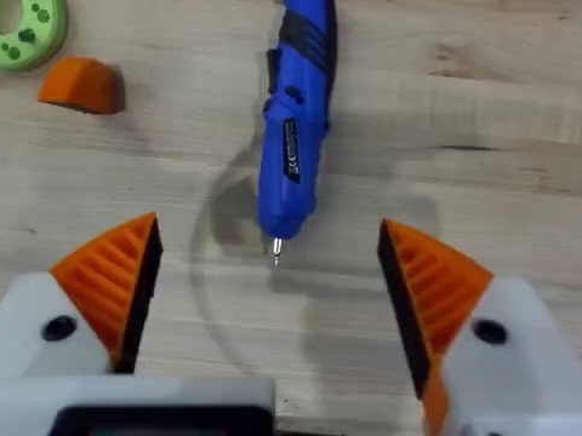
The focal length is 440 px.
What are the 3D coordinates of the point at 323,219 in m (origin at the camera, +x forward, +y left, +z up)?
(0.393, -0.028, -0.002)

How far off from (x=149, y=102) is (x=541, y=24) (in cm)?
33.6

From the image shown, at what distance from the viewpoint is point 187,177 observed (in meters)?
0.381

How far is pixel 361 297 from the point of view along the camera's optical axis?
0.405m

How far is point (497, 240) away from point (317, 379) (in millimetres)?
206

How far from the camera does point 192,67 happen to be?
0.369 m

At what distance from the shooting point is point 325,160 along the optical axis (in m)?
0.386

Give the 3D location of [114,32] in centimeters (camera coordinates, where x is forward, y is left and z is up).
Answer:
(36.1, 14.8, 15.6)

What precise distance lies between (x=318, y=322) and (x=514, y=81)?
0.883 ft

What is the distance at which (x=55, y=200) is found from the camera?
0.377 metres

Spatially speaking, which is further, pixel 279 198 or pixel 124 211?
pixel 124 211

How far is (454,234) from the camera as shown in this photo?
0.402 metres

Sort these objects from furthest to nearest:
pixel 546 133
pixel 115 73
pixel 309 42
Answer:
pixel 546 133, pixel 115 73, pixel 309 42

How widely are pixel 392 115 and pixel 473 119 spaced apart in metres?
0.070

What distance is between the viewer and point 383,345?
0.413 m

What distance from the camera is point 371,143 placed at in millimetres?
386

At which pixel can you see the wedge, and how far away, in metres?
(81, 85), 0.301 metres

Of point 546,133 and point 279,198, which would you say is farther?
point 546,133
